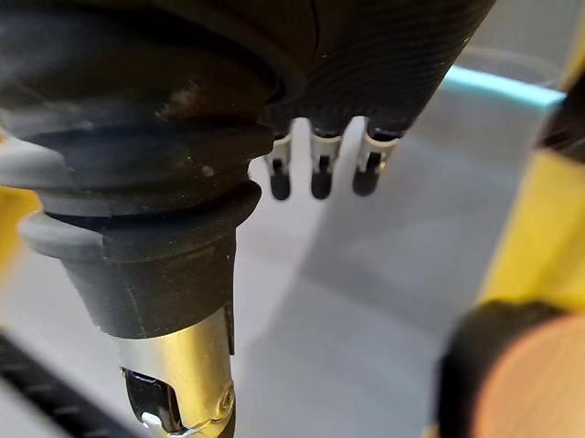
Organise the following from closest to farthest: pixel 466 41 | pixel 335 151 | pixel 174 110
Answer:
pixel 174 110, pixel 466 41, pixel 335 151

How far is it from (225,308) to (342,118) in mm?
72

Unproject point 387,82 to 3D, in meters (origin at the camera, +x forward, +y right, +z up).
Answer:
(0.074, 0.028, 0.040)

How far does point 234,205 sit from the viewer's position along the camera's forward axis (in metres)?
0.067

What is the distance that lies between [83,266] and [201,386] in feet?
0.163

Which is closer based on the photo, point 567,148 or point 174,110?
point 174,110

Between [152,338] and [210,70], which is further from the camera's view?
[152,338]

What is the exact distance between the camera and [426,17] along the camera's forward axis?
60 mm

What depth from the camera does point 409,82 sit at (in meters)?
0.075

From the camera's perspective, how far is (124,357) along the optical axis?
0.077 m

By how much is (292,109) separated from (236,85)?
37 millimetres

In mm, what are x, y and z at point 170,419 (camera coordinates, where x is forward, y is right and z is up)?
(84, -35, -58)

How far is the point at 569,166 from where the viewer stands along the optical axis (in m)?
0.220

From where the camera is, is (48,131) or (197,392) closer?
(48,131)

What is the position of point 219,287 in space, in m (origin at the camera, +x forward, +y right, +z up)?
(0.077, -0.018, -0.016)

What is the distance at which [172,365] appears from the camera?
7.8 cm

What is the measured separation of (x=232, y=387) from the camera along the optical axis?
102mm

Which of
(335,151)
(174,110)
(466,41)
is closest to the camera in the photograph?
(174,110)

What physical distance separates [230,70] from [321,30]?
0.073 ft

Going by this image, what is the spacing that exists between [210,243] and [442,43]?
0.073 m

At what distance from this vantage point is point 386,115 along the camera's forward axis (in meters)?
0.088

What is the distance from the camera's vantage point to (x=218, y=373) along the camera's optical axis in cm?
8.8
